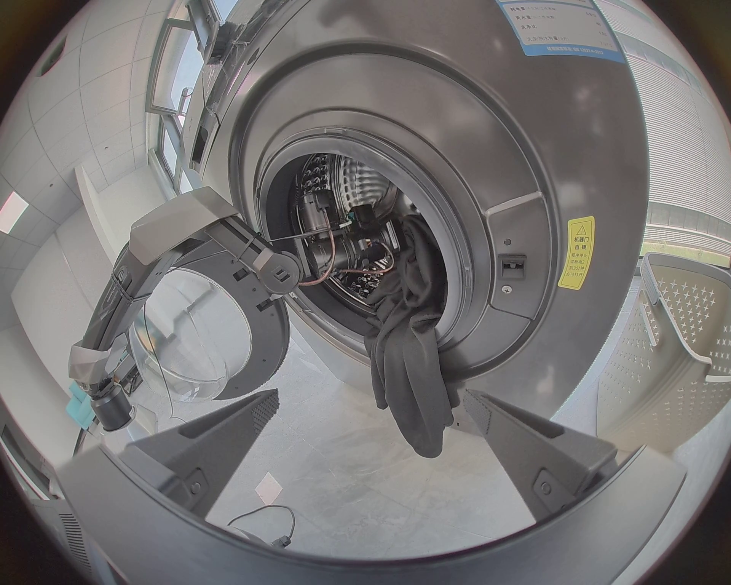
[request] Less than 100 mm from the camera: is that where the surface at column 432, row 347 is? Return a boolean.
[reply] False
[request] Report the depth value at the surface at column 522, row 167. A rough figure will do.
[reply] 86 mm
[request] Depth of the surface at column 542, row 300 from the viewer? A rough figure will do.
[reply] 125 mm
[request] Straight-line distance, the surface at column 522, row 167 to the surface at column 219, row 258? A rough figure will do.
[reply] 424 mm
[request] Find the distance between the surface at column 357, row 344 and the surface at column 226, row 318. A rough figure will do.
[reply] 264 mm
